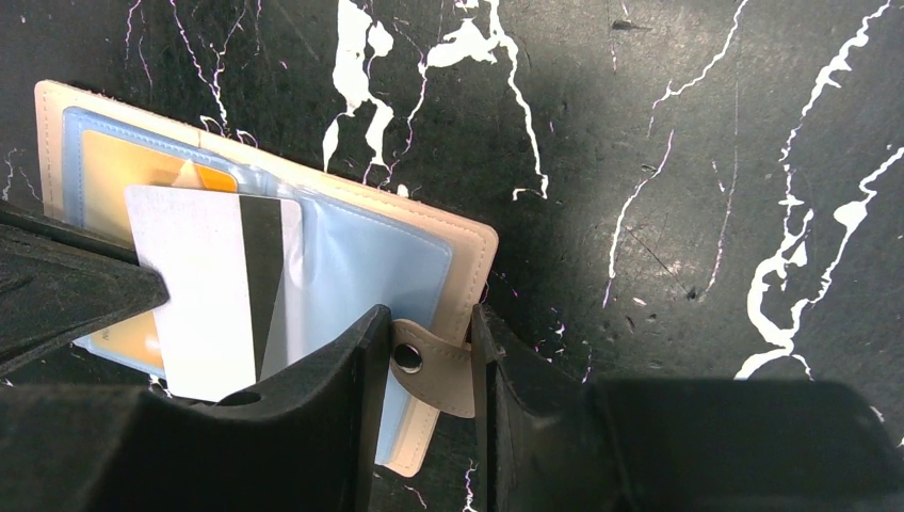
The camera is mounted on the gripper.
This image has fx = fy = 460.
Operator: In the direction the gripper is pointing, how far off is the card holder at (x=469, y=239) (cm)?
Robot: 1.4 centimetres
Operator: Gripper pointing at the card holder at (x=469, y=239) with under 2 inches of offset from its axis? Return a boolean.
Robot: true
